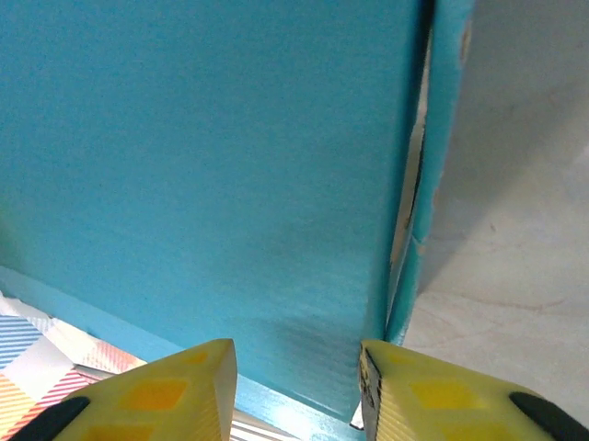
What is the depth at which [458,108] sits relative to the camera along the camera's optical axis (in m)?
0.088

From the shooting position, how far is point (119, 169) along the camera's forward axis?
13.9 centimetres

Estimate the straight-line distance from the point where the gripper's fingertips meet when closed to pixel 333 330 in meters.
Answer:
0.034

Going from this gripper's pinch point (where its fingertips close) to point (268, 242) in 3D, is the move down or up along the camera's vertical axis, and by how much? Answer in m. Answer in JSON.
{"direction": "up", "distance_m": 0.028}

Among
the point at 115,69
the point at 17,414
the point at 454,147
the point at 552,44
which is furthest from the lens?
the point at 17,414

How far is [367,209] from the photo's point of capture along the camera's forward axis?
100 millimetres

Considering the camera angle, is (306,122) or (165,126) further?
(165,126)

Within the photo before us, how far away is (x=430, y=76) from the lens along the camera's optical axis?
82 mm

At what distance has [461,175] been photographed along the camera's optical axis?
3.86 inches

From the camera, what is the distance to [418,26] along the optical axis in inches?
2.98

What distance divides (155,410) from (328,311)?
0.230 feet

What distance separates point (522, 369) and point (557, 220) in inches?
2.66

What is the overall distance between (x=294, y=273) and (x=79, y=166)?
10.3cm

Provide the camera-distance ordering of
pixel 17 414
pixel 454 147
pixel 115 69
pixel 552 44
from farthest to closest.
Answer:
pixel 17 414 → pixel 115 69 → pixel 454 147 → pixel 552 44

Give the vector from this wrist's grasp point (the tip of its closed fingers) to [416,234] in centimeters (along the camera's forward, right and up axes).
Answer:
(1.4, 3.6, 3.1)

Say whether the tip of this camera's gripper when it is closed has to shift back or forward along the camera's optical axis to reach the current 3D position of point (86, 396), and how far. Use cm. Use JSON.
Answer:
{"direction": "back", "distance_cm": 2.9}

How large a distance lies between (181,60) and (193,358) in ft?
0.267

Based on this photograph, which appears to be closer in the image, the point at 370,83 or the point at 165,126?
the point at 370,83

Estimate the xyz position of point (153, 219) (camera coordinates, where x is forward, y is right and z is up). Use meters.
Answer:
(0.143, -0.054, 0.001)

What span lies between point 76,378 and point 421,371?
0.830 meters

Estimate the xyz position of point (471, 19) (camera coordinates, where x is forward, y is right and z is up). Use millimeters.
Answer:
(76, 38, 43)

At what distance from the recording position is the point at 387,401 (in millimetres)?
66

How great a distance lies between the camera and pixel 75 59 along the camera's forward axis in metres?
0.125

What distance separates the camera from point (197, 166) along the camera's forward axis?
11.9 centimetres

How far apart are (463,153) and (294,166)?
0.045 m

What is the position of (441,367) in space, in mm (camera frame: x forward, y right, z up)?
(72, 30, -29)

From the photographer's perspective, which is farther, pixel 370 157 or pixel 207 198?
pixel 207 198
